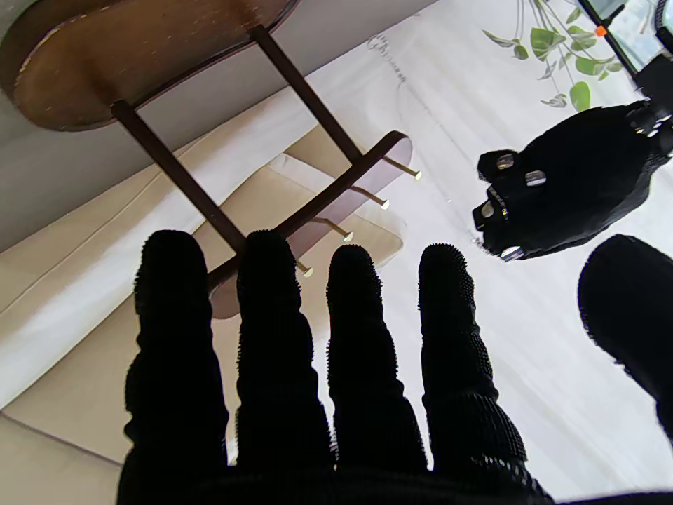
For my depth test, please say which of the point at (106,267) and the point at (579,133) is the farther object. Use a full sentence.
Comparing how far the point at (106,267) and the point at (579,133) are from the camera, the farther is the point at (106,267).
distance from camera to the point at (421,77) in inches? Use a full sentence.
The point at (421,77) sits 25.7 inches from the camera.
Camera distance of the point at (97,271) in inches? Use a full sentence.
The point at (97,271) appears at a camera distance of 17.3 inches.
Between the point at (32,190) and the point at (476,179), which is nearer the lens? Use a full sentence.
Comparing the point at (476,179) and the point at (32,190), the smaller distance from the camera belongs to the point at (32,190).
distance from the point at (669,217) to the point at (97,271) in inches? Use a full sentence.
The distance separating the point at (669,217) and the point at (97,271) is roughly 43.1 inches.
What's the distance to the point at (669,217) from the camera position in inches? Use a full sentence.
The distance between the lens and the point at (669,217) is 32.6 inches.
